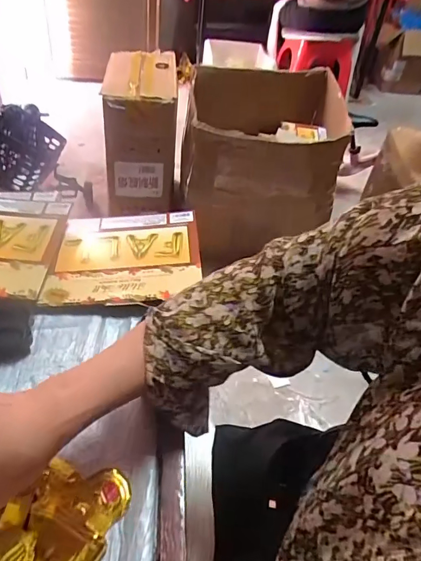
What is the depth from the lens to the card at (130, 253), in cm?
53.4
